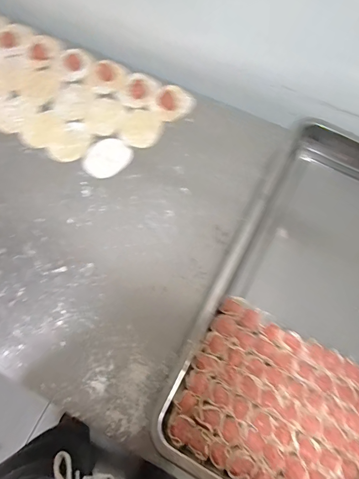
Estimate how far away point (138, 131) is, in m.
0.675
